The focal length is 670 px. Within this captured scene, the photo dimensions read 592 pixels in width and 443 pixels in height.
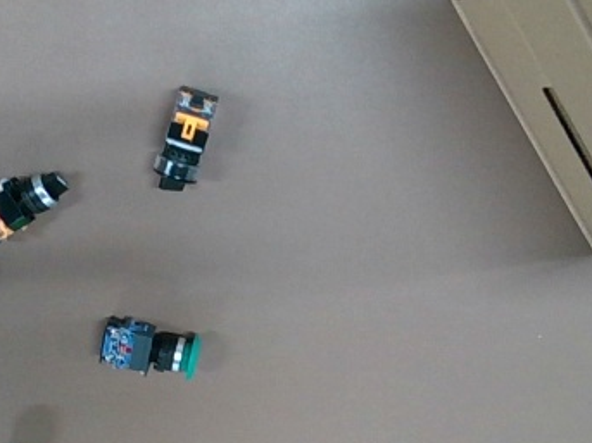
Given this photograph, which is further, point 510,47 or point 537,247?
point 537,247

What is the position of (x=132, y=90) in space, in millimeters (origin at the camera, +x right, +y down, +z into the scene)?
(-124, -99, 500)

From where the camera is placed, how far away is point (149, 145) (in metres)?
0.512

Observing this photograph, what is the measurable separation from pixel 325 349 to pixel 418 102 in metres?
0.214

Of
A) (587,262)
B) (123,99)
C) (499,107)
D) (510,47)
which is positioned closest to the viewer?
(510,47)

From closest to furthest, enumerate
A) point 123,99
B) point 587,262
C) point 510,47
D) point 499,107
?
point 510,47 → point 123,99 → point 499,107 → point 587,262

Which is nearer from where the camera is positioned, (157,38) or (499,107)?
(157,38)

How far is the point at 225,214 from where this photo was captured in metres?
0.532

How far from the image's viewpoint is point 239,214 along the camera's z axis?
53.3 centimetres

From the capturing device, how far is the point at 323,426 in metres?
0.587

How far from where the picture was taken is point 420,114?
1.732 ft

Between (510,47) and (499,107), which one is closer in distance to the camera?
(510,47)

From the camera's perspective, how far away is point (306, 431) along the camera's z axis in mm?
587

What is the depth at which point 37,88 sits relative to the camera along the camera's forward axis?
492 mm

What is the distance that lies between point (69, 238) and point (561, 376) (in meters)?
0.434

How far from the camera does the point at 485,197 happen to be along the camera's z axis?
0.550 m

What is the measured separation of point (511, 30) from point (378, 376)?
0.295 metres

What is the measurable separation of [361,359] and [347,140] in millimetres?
187

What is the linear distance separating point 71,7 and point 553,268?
0.430 m

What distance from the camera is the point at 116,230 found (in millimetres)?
525

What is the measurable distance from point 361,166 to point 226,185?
0.106 meters

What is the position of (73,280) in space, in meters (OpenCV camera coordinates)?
(-0.183, 0.048, 0.531)

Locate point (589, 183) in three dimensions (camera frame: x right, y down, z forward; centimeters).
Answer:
(20.1, -2.5, 48.9)
